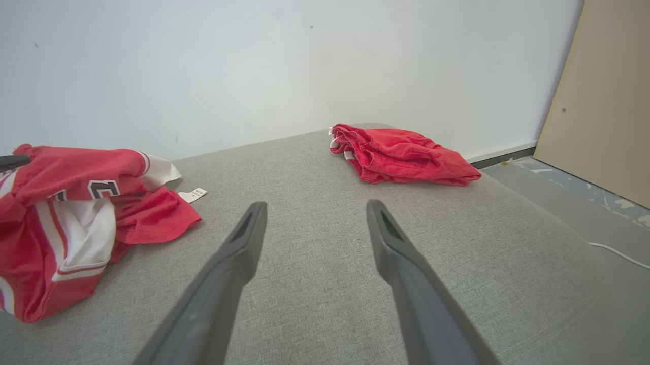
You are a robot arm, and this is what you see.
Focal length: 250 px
Between the surface at [401, 266] and the surface at [522, 71], how far is it? Roughly is fine. -> 108 centimeters
How much distance separates the camera from the surface at [522, 71]? Roughly is fine. -> 81 centimeters
I'm trying to tell which is farther from the camera, the surface at [172, 173] or the surface at [222, 119]. -> The surface at [222, 119]
What's the distance from my viewpoint to the surface at [371, 141]? Roughly is fine. -> 30 centimeters
Check if the surface at [426, 170] is closer to camera than the surface at [401, 266]. Write 1 for yes and 0 for no. -> 0
what is distance between the surface at [426, 170] and the surface at [371, 141]
Roughly is fine. -> 8 centimeters
Calculate the distance from the surface at [172, 173] to the surface at [286, 143]. Roughly is fine. -> 20 centimeters
From this vantage point, how far off is the surface at [286, 143]? Roughly is fine. -> 48 centimeters
